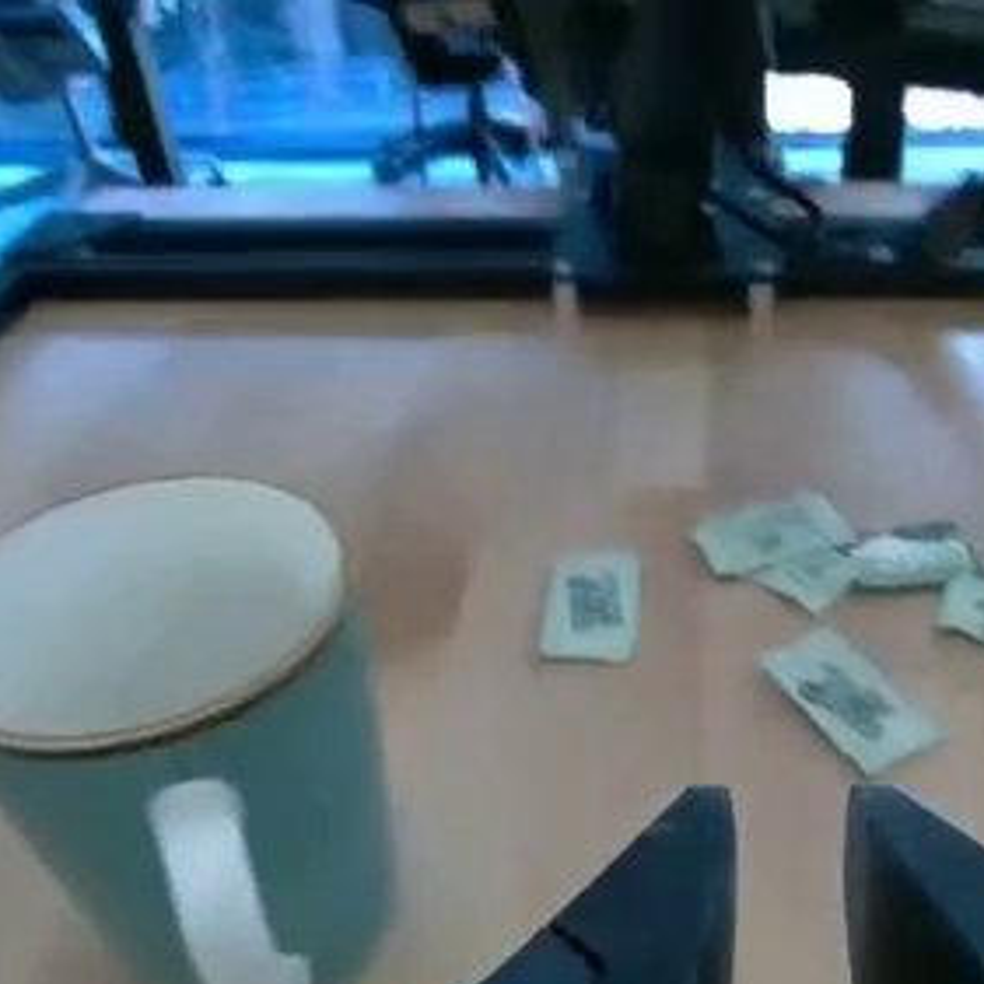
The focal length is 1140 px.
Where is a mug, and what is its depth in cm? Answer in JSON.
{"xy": [138, 642], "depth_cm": 24.4}
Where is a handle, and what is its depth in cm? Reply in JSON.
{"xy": [257, 978], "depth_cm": 22.5}
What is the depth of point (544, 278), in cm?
63.7
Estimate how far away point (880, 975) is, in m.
0.09
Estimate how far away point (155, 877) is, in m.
0.25
